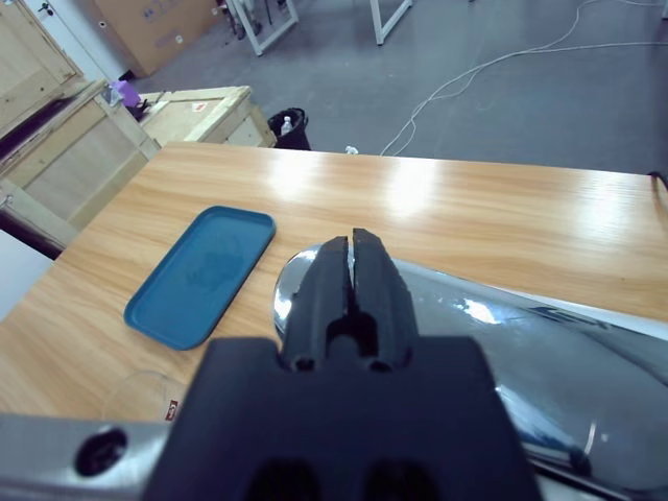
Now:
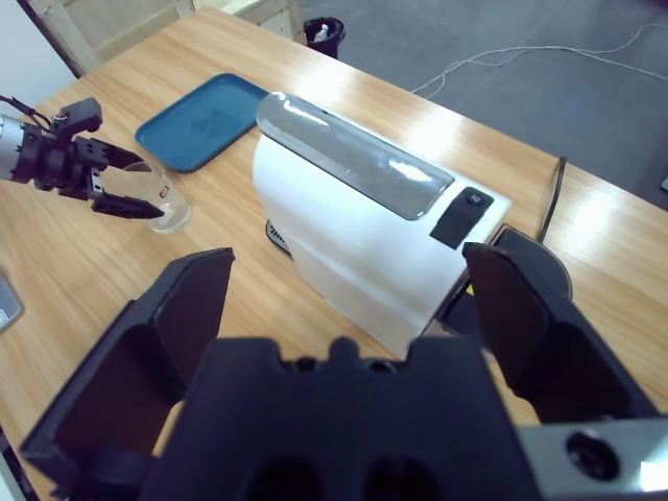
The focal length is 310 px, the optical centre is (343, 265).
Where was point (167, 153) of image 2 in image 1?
[166, 328]
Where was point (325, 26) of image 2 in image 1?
[287, 118]
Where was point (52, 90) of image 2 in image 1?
[28, 284]
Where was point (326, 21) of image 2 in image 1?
[286, 113]
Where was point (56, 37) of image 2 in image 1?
[23, 221]
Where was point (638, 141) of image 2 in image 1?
[633, 110]
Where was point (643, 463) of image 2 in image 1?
out of view
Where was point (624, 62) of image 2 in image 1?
[578, 44]
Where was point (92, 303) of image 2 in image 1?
out of view
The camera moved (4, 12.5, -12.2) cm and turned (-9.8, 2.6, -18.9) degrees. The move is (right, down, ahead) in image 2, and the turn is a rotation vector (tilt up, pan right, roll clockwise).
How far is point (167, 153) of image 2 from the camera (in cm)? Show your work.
In image 1: (166, 328)
Lens distortion: small
Corrected for the turn = (166, 328) rotated by (9.8, -2.6, 18.9) degrees = (145, 212)
Shift in y = 212 − 153 = 59 px
Pixels from centre = 212 − 265 = -53 px
Depth = (focal length × move down − pixels from centre × move ahead) / shift = (310 × 12.5 − (-53) × (-12.2)) / 59 = (3875 − 646.6) / 59 = 3228.4 / 59 = 54.7 cm
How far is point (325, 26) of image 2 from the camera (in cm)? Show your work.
In image 1: (287, 118)
Lens distortion: small
Corrected for the turn = (287, 118) rotated by (9.8, -2.6, 18.9) degrees = (332, 32)
Shift in x = 332 − 325 = 7 px, too small to triangulate
Depth ≈ 161.7 cm
